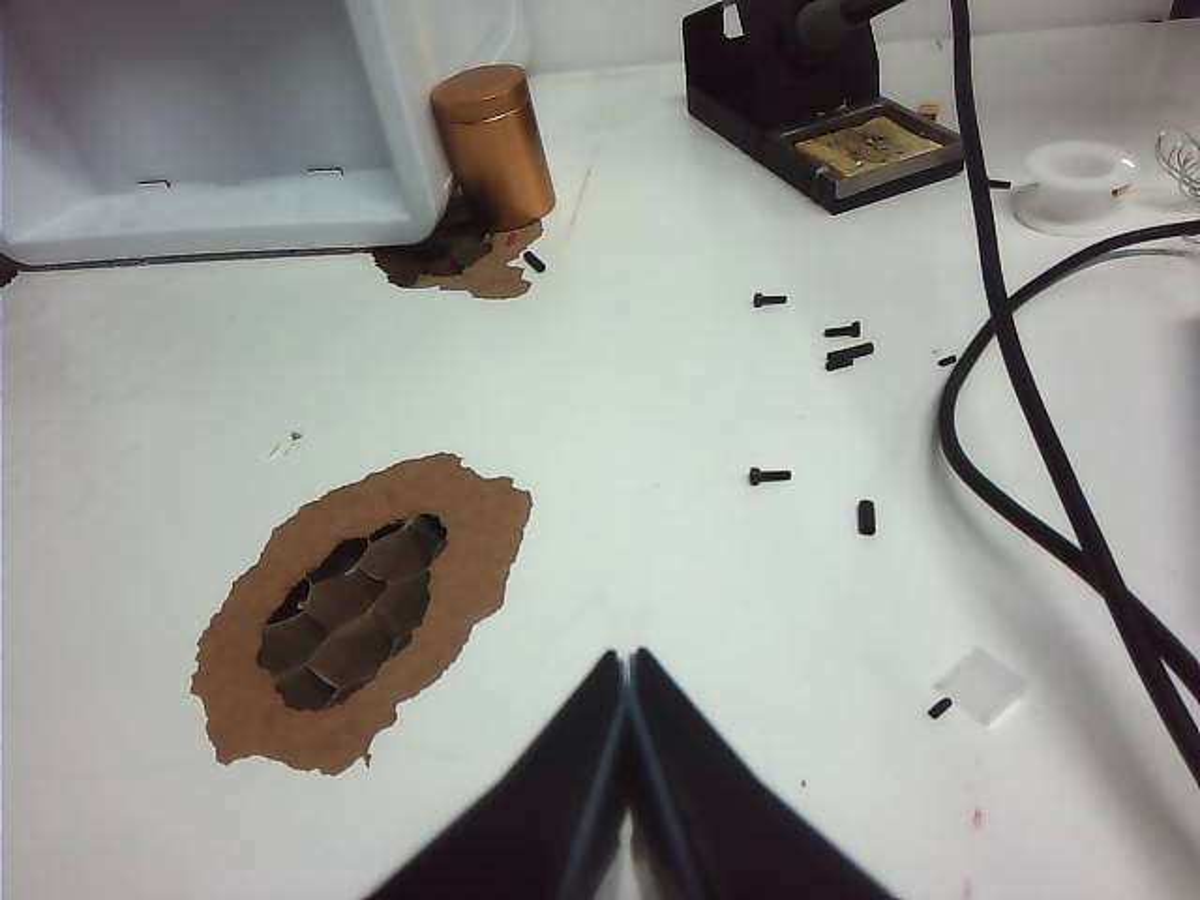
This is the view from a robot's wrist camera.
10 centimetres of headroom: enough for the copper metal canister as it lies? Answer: yep
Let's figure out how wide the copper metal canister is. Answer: 4.5 centimetres
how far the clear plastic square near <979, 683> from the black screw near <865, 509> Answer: 6.2 centimetres
